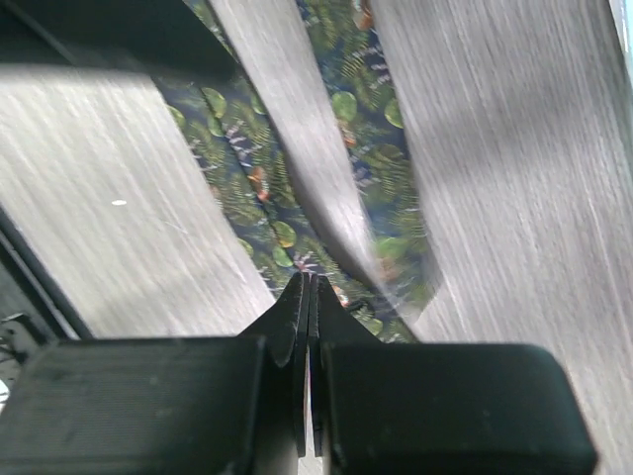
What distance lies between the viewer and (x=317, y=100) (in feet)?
0.737

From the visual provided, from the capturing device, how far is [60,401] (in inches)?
1.25

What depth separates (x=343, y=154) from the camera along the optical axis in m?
0.234

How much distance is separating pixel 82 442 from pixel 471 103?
226mm

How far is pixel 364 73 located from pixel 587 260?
17.3 cm

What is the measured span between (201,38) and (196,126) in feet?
0.345

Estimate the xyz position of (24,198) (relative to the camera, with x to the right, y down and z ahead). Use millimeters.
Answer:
(-220, -29, 287)

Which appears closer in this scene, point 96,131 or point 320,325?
point 320,325

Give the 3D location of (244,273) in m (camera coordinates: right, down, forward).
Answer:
(-0.052, 0.026, 0.276)

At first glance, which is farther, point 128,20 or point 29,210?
point 29,210

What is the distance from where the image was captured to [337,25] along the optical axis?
209mm

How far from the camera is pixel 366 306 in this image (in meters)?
0.261

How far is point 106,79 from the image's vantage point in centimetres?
24.3

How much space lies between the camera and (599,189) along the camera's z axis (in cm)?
21.5

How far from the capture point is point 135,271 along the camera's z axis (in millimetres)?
293

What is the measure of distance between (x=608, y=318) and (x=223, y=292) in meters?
0.257

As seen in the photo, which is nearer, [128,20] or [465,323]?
[128,20]
